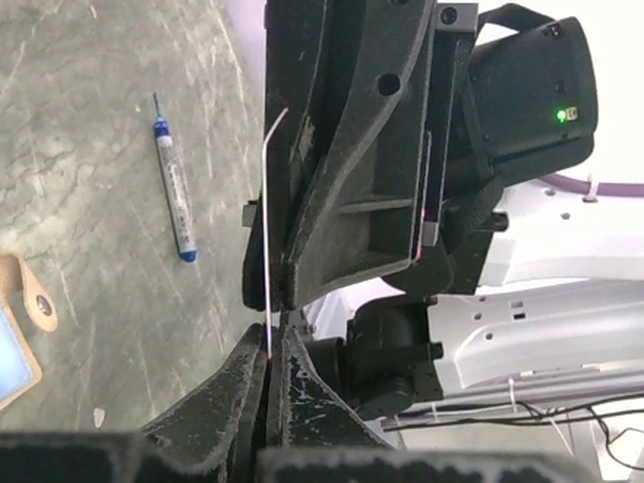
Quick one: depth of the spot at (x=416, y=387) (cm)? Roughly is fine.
Close to 43 cm.
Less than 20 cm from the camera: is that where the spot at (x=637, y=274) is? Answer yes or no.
No.
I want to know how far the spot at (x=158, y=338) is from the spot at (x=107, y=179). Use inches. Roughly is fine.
About 4 in, straight-line.
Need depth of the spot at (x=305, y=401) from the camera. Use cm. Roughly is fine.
The camera is 10 cm from the spot at (x=305, y=401).
